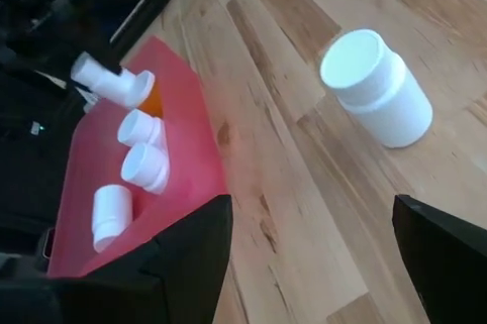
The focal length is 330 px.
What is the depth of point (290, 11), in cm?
35.3
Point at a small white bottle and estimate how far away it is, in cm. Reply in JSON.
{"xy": [369, 79], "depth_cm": 15.7}
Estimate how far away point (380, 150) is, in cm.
21.7
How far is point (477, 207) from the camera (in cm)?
16.8
